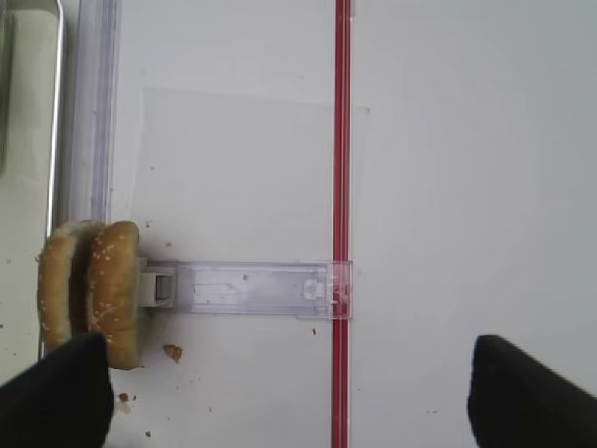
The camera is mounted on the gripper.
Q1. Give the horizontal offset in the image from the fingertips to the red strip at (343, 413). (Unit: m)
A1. right 0.034m

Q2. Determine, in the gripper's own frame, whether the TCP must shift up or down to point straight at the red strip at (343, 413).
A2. down

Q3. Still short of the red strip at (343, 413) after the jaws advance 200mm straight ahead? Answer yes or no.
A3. no

